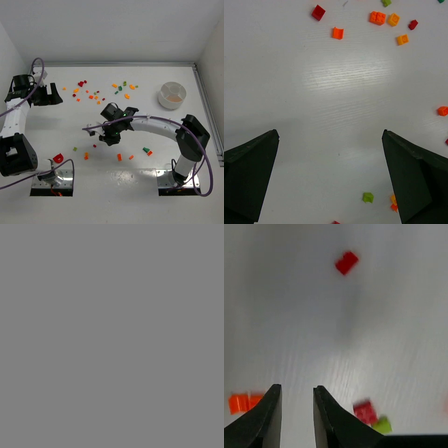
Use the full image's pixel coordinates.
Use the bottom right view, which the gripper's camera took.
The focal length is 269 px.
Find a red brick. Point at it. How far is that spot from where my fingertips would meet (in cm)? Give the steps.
Where the fingertips would meet: pixel (296, 392), depth ~ 14.9 cm
Red brick: pixel (346, 262), depth ~ 19.8 cm
Forward = object depth - fingertip depth = 19.8 - 14.9 = 4.9 cm
Right of the fingertips ~ 3.6 cm
Down from the fingertips ~ -8.9 cm
Total distance = sqrt(forward**2 + right**2 + down**2) = sqrt(4.9**2 + 3.6**2 + (-8.9)**2) = 10.8 cm
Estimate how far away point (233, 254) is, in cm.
20.8
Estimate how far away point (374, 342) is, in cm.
21.7
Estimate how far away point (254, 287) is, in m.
0.214
